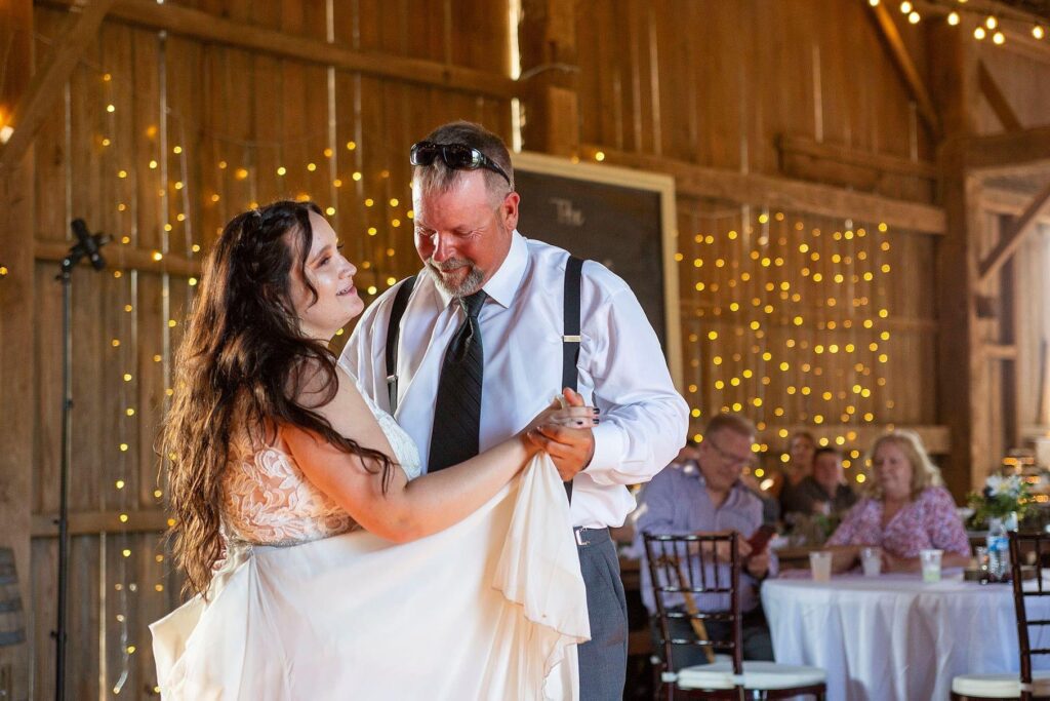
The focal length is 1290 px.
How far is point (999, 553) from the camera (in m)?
5.012
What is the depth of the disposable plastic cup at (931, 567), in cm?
511.3
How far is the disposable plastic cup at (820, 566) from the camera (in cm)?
527.7
